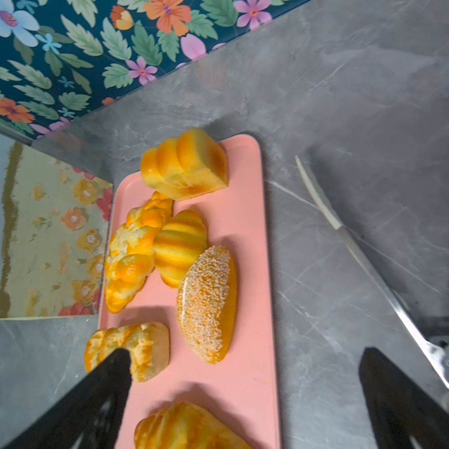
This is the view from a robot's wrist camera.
> Check the wrist cam and decide if the hand goes up or down to aim at the pink tray at (233, 387).
down
> How far are you from the croissant at (180, 240)? Measure from the fingertips. Measure in metres. Roughly is fine. Just the number.
0.22
> What is the forward (approach-axis) distance from the jaw tips to the pink tray at (233, 387)? Measure in metres. Roughly is fine. Just the number.
0.10
> How far do the fingertips need to slide left or right to match up with the pink tray at (233, 387)? Measure in metres. Roughly is fine. Just the number. Count left as positive.
0.01
